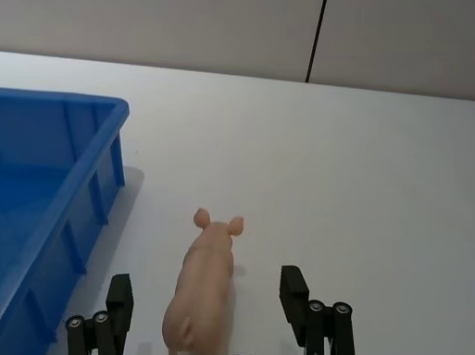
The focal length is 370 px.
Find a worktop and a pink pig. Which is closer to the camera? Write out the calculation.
Worktop: pixel (381, 177), depth ≈ 33.2 cm
Pink pig: pixel (202, 272), depth ≈ 18.5 cm
Compare the depths: 18.5 < 33.2
Answer: pink pig
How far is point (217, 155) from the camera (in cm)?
35.4
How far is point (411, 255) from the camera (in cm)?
26.5
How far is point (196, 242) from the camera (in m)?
0.21
